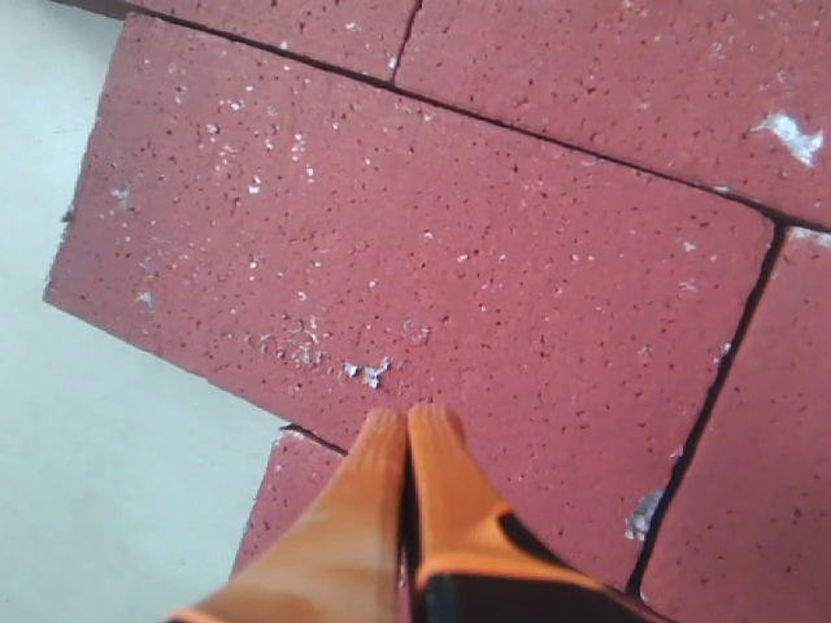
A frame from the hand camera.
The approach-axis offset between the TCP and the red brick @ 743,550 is 0.041 m.
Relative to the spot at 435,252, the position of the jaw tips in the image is lower.
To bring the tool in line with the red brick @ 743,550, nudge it right.
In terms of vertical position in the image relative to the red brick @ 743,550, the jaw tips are further up.
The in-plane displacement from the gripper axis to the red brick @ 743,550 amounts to 0.093 m to the right and 0.062 m down.
